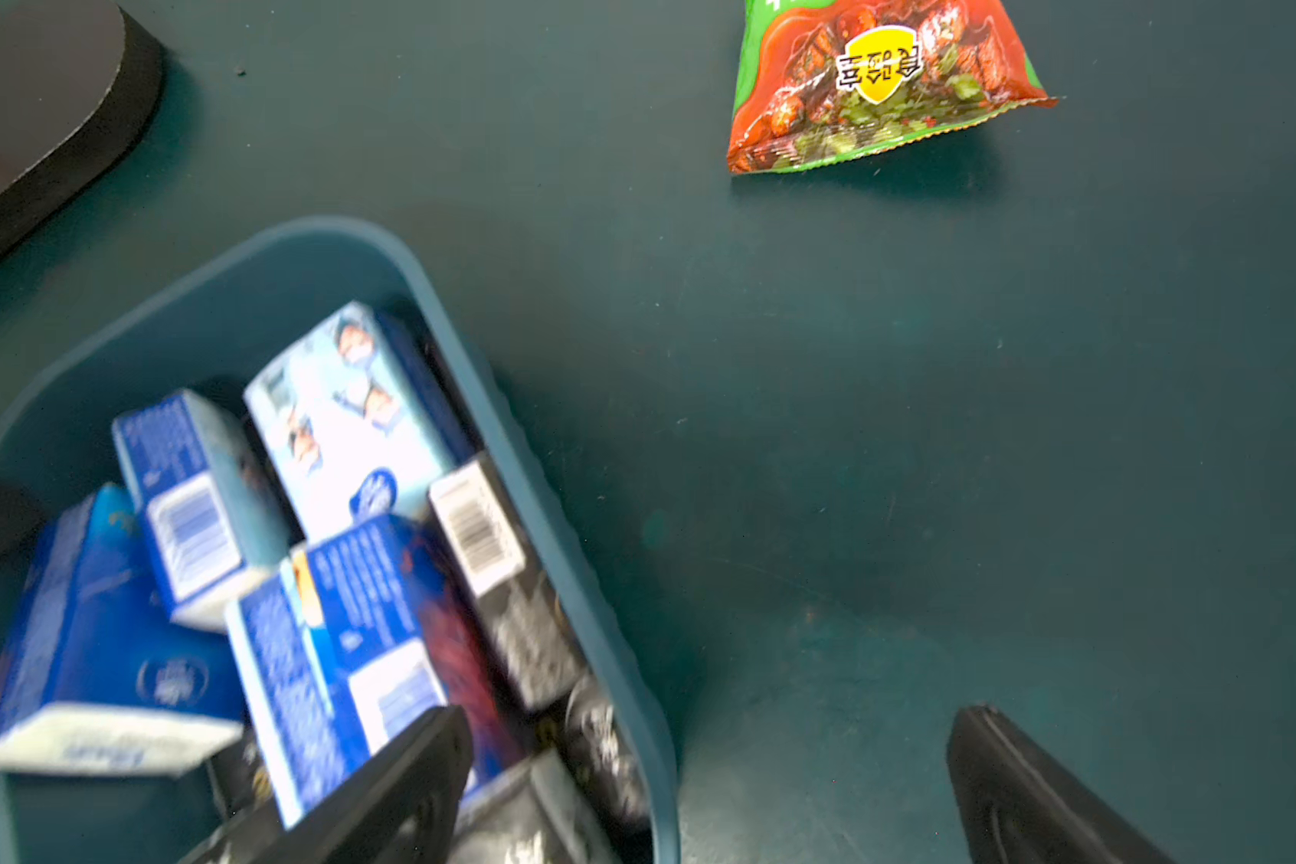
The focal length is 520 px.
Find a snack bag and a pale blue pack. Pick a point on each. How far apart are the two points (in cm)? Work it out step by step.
Snack bag: pixel (858, 74), depth ≈ 20.7 cm
Pale blue pack: pixel (357, 426), depth ≈ 17.6 cm
Offset across the image ≈ 22.5 cm
Depth offset = 20.7 − 17.6 = 3.1 cm
Distance = √(offset across the image² + depth offset²) = √(22.5² + 3.1²) = 22.7 cm
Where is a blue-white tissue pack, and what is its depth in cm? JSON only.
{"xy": [199, 486], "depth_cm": 17.4}
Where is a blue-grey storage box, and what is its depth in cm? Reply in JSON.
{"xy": [86, 837], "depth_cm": 15.1}
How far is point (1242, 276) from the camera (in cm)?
20.7
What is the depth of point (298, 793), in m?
0.139
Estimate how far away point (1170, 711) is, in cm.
17.4
